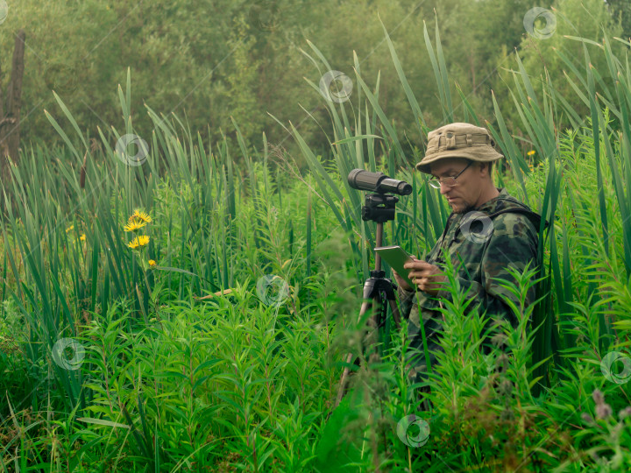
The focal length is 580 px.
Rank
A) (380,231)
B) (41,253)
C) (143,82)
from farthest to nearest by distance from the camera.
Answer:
(143,82)
(41,253)
(380,231)

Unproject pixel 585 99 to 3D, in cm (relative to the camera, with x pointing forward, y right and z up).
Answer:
(233, 110, 56)

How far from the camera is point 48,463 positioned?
195 cm

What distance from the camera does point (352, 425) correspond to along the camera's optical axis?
1.09 meters

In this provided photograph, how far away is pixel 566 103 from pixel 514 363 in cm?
149

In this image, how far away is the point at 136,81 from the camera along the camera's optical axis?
54.9ft

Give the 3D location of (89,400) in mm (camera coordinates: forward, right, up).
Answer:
(2485, -968, -705)

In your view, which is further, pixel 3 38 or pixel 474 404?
pixel 3 38

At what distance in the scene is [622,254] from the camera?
1969 mm

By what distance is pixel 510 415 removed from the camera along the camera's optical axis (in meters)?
1.16

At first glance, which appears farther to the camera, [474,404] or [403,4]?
[403,4]

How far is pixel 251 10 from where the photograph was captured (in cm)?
2106

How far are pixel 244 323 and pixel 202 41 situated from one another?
61.0 ft

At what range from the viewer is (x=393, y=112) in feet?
81.5

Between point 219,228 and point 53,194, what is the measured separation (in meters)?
2.78

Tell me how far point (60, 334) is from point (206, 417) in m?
1.27

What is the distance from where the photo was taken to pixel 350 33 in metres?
26.5

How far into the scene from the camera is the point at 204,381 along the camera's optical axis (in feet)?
6.52

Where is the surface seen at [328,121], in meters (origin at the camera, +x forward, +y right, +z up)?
(25.40, 0.56, 5.08)

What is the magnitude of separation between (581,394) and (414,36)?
2764 centimetres

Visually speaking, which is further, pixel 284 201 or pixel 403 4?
pixel 403 4

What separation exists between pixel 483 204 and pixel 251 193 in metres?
2.34

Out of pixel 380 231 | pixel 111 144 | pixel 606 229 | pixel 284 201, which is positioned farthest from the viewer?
pixel 111 144
